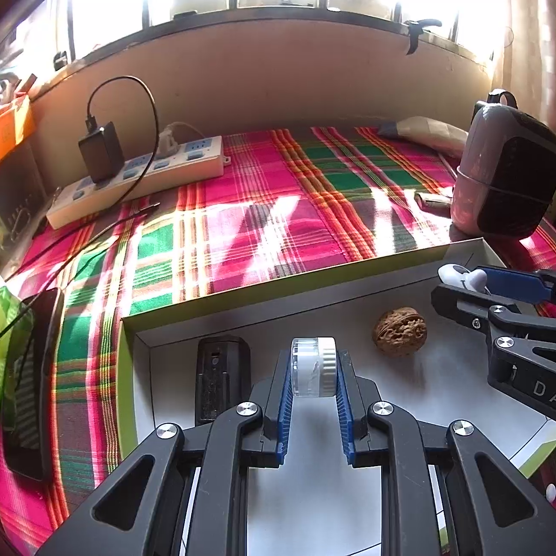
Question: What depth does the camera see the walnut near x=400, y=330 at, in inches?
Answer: 5.1

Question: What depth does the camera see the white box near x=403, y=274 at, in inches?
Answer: 6.3

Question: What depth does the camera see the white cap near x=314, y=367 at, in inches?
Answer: 4.0

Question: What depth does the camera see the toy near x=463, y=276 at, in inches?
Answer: 5.3

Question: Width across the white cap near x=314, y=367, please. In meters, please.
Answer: 0.018

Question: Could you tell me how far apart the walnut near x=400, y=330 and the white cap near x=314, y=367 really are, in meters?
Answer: 0.054

